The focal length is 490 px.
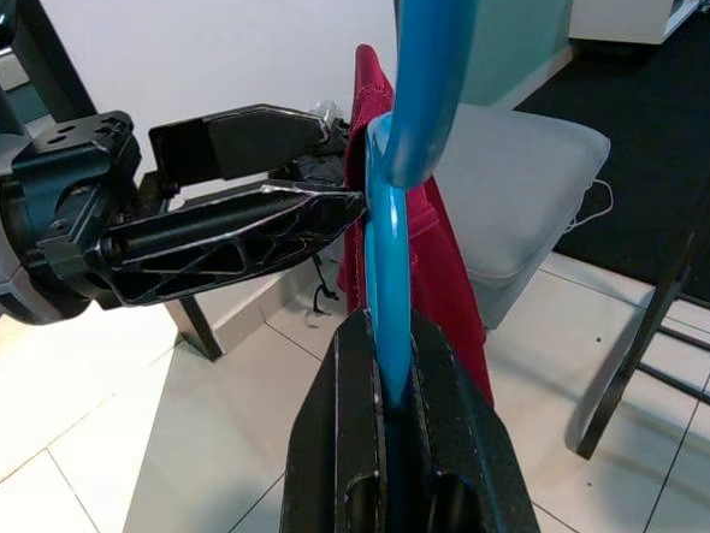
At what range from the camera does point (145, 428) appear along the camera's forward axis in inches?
42.33

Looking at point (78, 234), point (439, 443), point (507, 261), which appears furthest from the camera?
point (507, 261)

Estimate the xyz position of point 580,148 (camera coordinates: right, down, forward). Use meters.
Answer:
(0.467, -0.246, 1.004)

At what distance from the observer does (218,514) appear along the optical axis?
921 mm

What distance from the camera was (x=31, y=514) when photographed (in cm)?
98.7

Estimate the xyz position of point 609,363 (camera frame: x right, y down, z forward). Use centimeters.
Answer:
(53.5, 20.4, 103.0)

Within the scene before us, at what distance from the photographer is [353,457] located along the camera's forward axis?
6.5 cm

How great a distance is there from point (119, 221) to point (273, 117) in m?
0.07

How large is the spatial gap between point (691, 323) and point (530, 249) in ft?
1.70

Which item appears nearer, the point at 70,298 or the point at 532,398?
the point at 70,298

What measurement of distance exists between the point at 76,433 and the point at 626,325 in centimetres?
127.1

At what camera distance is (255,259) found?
0.447 feet

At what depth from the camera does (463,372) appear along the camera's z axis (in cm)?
8.0

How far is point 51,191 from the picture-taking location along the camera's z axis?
14.0cm

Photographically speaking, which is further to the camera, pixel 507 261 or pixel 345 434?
pixel 507 261

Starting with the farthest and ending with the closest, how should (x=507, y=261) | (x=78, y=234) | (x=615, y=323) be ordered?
(x=615, y=323) > (x=507, y=261) > (x=78, y=234)

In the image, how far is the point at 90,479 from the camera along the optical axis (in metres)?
1.01

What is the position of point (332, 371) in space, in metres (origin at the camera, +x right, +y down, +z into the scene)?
(-0.004, 0.017, 0.079)

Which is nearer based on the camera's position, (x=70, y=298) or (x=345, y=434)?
(x=345, y=434)

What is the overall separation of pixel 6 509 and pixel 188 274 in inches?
47.89

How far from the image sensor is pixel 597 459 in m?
0.90

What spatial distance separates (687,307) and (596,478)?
49.4cm

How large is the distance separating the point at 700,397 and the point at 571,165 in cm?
48.9
